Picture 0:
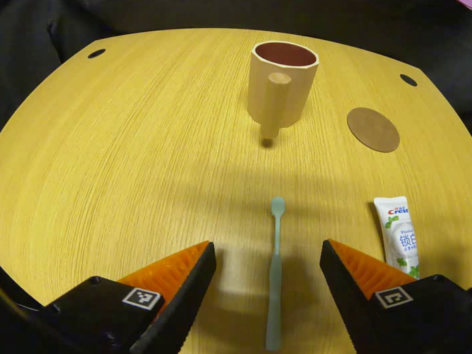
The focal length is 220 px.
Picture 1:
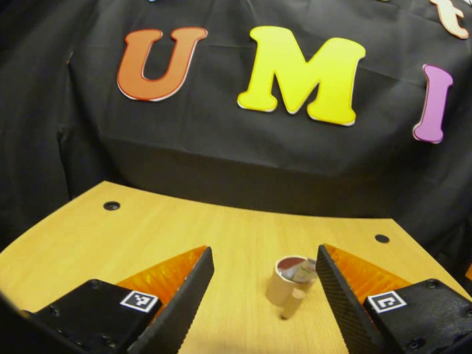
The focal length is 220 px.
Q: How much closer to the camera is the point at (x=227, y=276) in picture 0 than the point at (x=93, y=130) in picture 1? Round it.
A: 45 centimeters
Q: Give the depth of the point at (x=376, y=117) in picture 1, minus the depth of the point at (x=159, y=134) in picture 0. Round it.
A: 25 centimeters
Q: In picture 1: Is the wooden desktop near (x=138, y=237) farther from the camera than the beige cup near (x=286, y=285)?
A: Yes
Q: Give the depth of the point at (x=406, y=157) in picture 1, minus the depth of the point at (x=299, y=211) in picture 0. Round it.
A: 33 centimeters
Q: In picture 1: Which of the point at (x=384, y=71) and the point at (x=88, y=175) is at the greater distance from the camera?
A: The point at (x=88, y=175)
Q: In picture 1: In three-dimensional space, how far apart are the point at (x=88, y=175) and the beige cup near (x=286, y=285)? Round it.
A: Around 77 centimeters
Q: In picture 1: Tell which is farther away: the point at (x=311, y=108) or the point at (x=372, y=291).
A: The point at (x=311, y=108)
